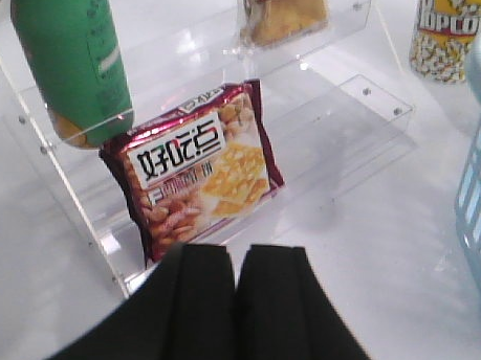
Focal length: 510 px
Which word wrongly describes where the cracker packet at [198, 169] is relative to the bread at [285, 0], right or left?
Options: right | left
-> right
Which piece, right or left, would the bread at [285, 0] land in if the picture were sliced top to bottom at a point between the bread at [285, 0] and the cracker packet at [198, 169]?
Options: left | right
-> right
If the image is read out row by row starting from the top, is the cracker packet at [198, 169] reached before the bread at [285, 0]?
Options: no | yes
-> no
